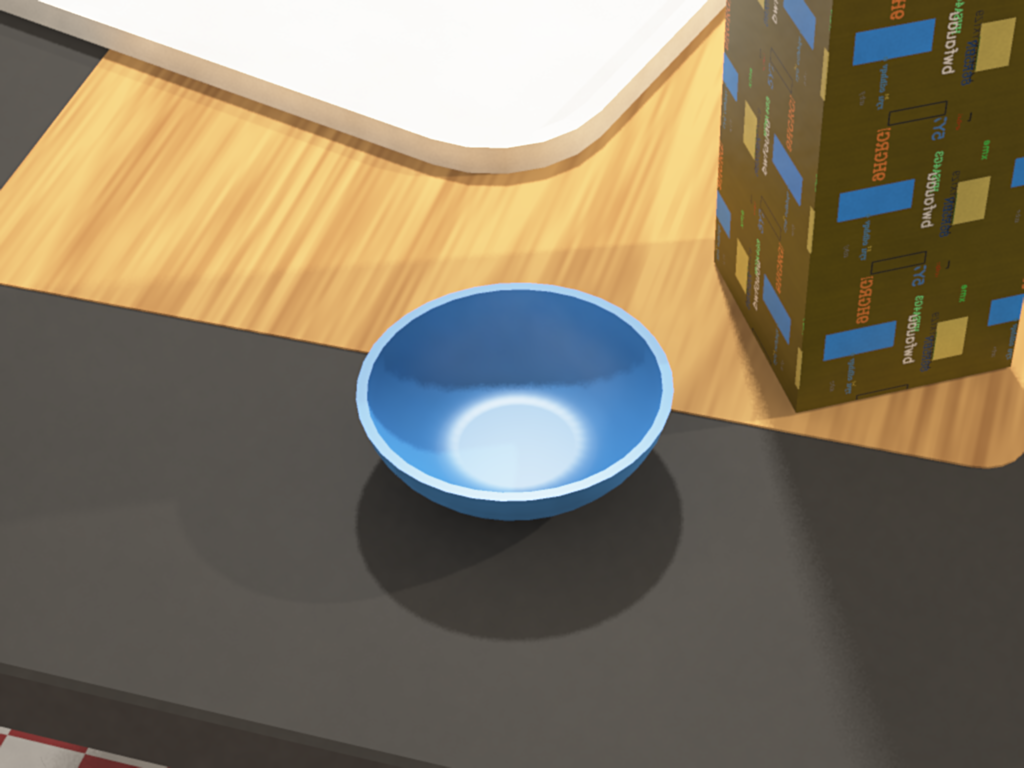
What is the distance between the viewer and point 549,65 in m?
0.749

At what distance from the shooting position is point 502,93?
0.737 metres

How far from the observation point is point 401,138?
0.714 meters

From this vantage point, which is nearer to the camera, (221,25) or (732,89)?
(732,89)

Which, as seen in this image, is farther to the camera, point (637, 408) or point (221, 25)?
point (221, 25)

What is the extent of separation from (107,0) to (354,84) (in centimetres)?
11.3

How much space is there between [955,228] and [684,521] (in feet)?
0.367

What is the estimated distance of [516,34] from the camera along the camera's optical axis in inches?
30.08

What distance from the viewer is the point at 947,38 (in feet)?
1.767

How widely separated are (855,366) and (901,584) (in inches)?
2.87

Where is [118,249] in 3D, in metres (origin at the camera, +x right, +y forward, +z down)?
(-0.129, 0.685, -0.044)

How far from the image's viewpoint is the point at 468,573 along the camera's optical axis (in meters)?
0.579

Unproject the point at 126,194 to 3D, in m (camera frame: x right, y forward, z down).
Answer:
(-0.130, 0.706, -0.064)

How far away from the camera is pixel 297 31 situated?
770mm

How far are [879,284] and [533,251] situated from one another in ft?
0.429

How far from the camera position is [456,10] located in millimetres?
777

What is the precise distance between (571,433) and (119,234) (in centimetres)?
17.9

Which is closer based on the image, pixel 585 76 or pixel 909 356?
pixel 909 356

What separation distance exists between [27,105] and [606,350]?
0.838ft

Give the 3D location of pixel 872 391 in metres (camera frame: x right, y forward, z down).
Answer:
(0.107, 0.621, 0.002)

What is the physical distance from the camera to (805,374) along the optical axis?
1.997 ft
